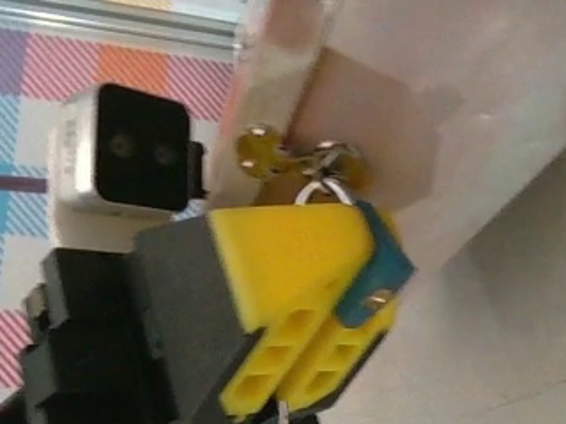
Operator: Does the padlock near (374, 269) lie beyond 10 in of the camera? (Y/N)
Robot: N
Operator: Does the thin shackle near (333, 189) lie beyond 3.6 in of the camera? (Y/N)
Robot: Y
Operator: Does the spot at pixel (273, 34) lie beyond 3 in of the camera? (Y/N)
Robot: Y
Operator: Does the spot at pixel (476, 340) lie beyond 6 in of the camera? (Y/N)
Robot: Y
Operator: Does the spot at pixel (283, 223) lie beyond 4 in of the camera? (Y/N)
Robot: Y
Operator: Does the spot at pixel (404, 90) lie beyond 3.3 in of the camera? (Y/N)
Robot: Y
